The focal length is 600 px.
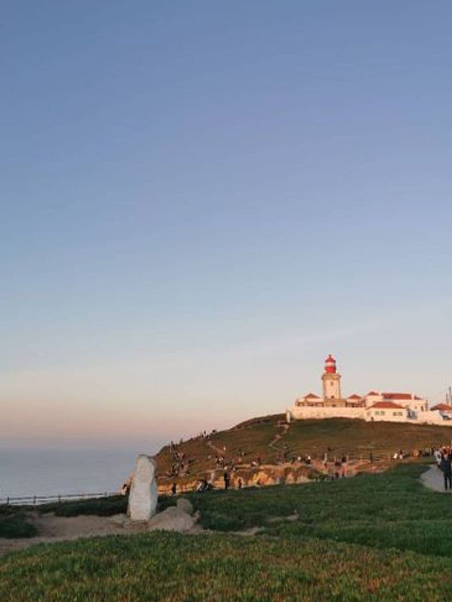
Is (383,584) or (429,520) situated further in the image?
(429,520)

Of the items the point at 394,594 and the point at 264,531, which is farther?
the point at 264,531

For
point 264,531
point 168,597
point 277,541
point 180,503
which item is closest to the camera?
point 168,597

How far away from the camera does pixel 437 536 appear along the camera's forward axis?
64.3 ft

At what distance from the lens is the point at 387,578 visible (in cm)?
1233

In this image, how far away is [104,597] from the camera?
10719 millimetres

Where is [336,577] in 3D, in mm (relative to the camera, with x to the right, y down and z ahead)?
(2295, 5780, 12437)

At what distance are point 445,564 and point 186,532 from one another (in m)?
11.7

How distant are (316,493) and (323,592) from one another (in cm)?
2931

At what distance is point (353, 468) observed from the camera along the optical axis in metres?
71.7

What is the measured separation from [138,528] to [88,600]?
57.0 ft

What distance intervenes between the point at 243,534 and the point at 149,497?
646cm

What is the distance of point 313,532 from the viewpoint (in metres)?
22.4

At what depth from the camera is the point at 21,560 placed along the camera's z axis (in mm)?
14718

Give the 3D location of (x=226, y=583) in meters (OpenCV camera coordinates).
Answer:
(0.01, 5.57, 11.75)

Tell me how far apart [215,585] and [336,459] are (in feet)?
207

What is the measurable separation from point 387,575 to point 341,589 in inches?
77.4

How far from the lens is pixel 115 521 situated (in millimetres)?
28535

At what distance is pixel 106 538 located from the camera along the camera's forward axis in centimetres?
1814

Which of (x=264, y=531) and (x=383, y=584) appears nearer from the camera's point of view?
(x=383, y=584)

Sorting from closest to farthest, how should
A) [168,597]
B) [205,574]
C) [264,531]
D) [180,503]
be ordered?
[168,597]
[205,574]
[264,531]
[180,503]

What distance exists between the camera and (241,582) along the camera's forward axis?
12006 millimetres

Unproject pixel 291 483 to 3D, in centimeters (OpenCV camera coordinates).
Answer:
(576, 1607, 5229)
